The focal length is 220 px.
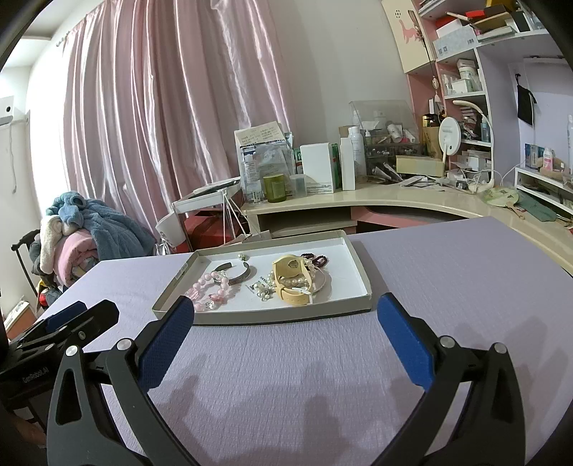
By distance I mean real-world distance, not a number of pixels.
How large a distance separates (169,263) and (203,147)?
0.725 m

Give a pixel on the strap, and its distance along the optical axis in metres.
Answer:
(290, 274), 0.323 metres

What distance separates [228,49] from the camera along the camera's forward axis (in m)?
0.820

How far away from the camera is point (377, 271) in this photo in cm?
30.8

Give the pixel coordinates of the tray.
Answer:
[362, 265]

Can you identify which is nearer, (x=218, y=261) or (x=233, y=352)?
(x=233, y=352)

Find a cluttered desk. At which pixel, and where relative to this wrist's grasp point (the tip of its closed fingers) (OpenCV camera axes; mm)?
(394, 204), offset (340, -126, 507)

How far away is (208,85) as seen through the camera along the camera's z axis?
34.16 inches

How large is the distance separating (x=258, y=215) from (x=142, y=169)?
2.557ft

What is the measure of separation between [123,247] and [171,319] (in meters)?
1.145

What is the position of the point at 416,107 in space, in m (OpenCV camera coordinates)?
(0.717, -0.692, 0.911)

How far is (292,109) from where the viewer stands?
35.76 inches

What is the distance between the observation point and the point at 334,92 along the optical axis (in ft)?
3.066

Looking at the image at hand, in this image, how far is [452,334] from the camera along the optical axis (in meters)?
0.170

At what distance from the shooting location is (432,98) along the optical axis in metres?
0.866

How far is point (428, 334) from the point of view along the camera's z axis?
6.2cm

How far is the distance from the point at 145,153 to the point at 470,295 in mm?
1359

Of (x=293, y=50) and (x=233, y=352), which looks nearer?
(x=233, y=352)

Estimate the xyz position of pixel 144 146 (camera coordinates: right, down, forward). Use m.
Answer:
(-0.764, -0.468, 0.949)

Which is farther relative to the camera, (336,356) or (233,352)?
(233,352)
